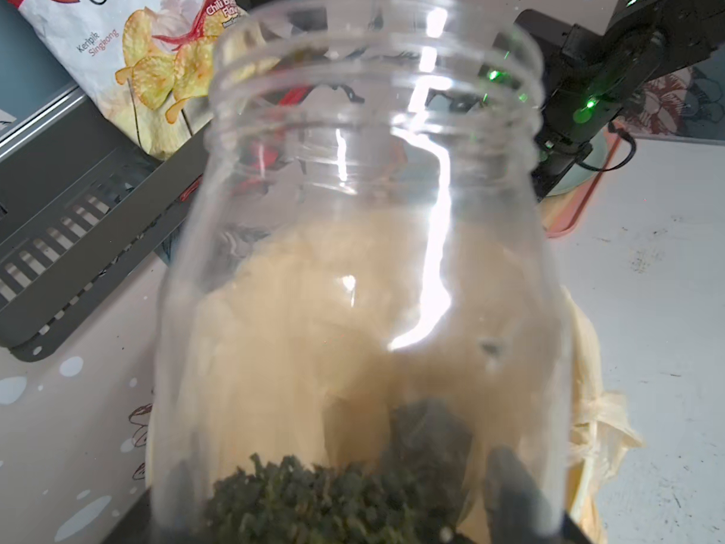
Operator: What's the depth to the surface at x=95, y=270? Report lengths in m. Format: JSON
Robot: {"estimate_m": 0.291}
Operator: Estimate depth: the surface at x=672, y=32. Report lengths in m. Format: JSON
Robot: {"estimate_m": 0.312}
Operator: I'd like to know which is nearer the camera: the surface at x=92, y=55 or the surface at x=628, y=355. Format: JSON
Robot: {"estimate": "surface at x=92, y=55"}
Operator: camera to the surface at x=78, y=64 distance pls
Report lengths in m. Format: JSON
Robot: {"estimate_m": 0.317}
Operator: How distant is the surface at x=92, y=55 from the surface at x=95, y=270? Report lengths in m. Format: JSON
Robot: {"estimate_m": 0.179}
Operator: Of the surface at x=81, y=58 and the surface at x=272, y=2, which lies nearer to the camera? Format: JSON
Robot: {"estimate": "surface at x=81, y=58"}
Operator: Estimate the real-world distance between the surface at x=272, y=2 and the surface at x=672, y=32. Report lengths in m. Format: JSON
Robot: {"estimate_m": 0.371}
